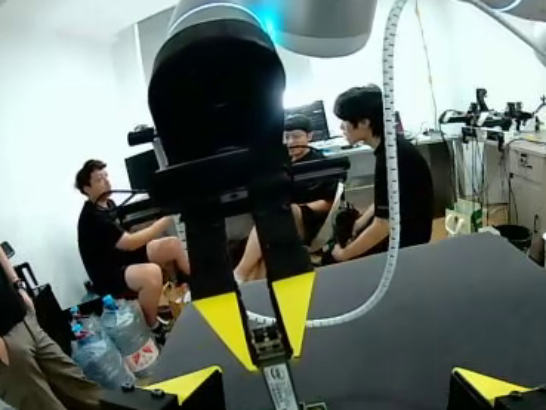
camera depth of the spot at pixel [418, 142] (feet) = 7
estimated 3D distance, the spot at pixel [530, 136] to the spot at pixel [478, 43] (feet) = 4
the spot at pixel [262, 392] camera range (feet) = 1
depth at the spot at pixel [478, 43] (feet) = 7
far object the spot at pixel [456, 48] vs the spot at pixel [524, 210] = spot at pixel [456, 48]
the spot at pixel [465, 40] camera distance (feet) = 7
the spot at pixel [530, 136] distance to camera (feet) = 5
